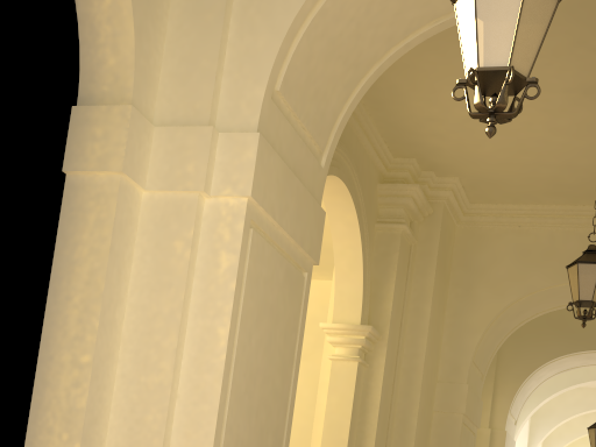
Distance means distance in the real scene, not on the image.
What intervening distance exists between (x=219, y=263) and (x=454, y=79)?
225 inches

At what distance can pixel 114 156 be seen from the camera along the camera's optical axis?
6.64m

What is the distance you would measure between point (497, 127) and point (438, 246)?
218 cm

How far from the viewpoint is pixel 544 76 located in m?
11.3

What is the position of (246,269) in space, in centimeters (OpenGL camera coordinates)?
(-34, -30, -677)

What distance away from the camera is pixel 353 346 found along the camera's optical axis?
42.4 feet

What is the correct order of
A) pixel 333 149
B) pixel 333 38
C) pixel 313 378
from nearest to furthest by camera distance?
pixel 333 38 < pixel 333 149 < pixel 313 378

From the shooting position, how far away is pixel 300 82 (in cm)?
744

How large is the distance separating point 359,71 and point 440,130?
5.01 m

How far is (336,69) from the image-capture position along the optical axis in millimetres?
7819

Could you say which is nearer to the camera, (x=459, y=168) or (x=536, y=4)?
(x=536, y=4)

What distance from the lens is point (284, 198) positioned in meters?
7.29

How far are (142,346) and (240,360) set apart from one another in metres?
0.64

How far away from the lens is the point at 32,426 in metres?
6.27

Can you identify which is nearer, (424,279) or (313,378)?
(424,279)

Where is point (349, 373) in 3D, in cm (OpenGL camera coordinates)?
(66, -186, -1284)

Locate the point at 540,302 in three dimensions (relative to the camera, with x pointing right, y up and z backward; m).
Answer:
(3.60, -1.14, -15.23)

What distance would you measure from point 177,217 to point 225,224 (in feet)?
1.02

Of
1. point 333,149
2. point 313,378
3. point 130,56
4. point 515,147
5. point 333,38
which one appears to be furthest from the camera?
point 313,378

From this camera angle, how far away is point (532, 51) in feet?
15.5

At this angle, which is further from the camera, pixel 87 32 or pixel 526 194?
pixel 526 194

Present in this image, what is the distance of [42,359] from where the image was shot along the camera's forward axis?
21.0ft

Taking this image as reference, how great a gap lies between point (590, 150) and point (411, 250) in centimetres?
266
